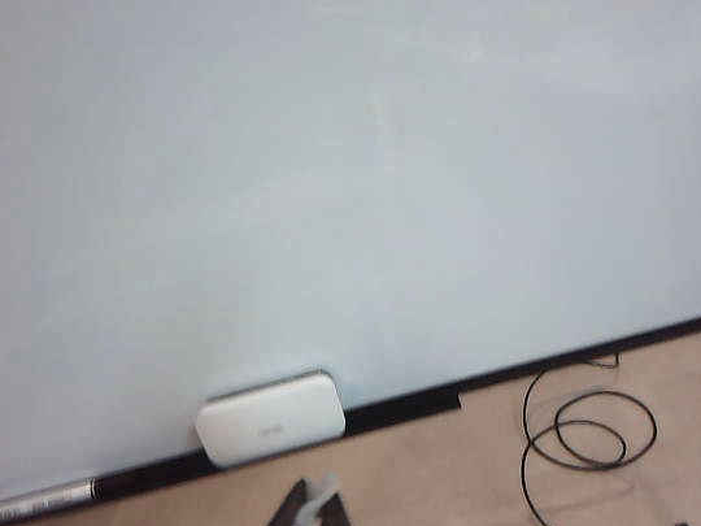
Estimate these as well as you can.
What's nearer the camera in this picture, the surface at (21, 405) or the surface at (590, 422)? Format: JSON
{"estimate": "surface at (21, 405)"}
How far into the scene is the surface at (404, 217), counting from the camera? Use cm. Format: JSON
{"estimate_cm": 49.4}
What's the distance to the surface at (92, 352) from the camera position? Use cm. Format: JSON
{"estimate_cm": 53.7}
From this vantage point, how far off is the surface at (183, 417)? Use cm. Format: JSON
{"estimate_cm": 56.4}
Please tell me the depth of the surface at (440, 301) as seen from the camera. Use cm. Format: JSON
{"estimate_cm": 52.4}
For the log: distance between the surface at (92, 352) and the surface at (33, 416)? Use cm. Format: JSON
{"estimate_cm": 9.2}
